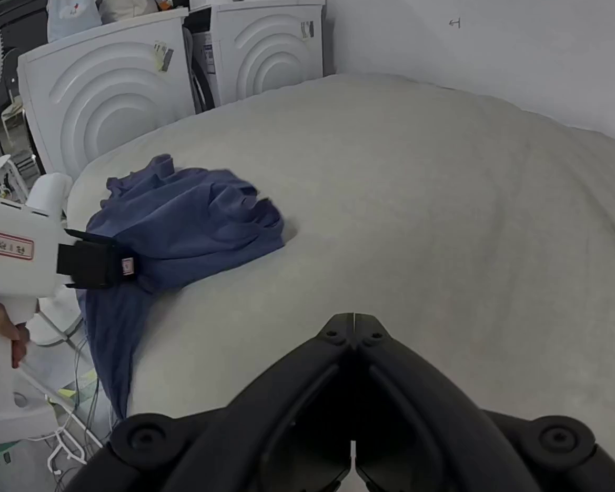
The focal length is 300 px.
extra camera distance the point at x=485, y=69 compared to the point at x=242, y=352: 53.1 cm
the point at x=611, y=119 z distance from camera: 54.6 cm
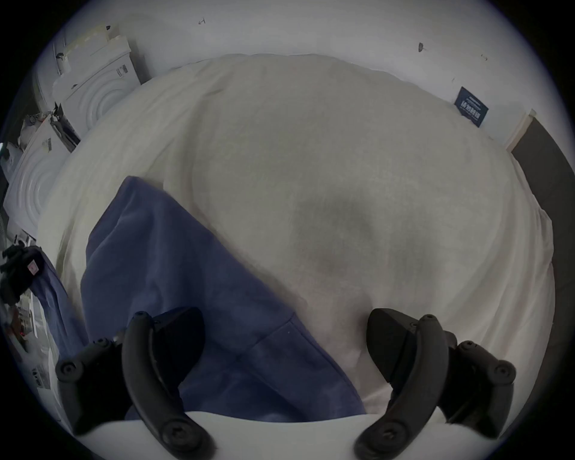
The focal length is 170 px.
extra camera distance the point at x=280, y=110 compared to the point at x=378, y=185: 3.7 cm
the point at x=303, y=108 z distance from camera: 15.8 cm
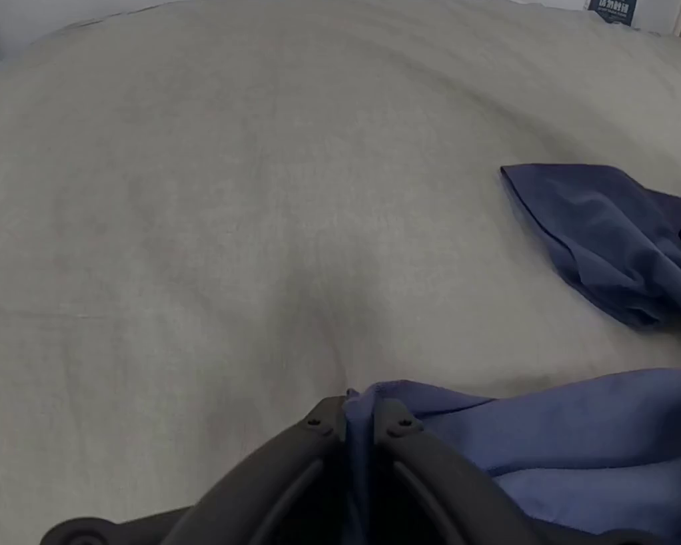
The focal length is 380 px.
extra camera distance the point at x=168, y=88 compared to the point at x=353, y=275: 15.1 cm
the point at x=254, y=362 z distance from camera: 17.6 cm
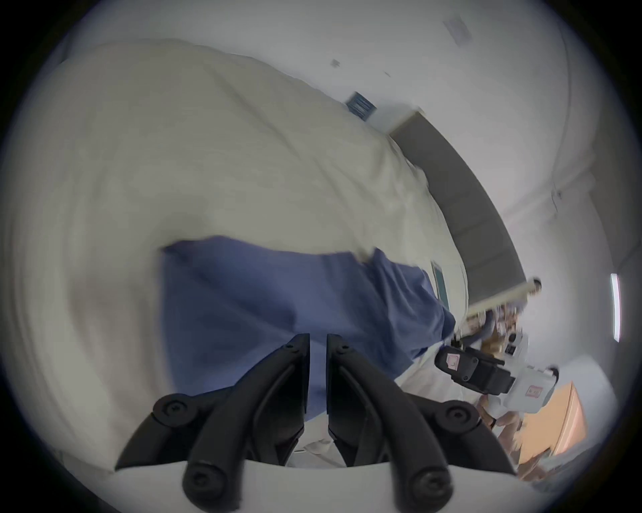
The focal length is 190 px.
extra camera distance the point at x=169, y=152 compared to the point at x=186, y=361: 4.4 cm
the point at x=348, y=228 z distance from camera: 30.2 cm
